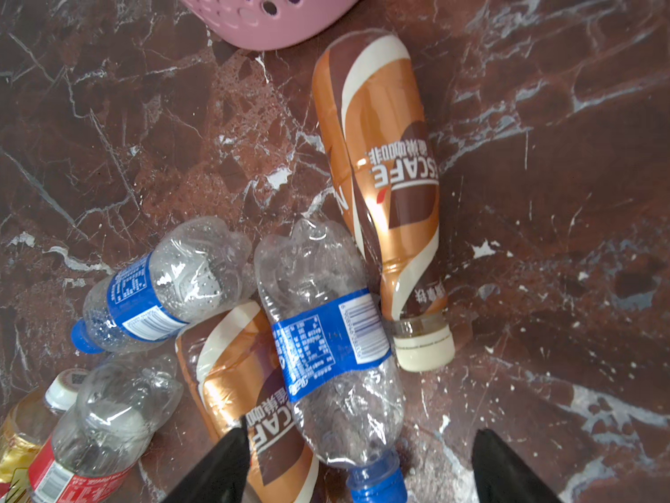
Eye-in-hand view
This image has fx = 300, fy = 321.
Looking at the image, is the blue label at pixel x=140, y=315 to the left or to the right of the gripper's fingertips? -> left
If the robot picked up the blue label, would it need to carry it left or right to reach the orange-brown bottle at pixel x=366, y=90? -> right
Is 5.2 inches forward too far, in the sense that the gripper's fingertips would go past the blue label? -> yes
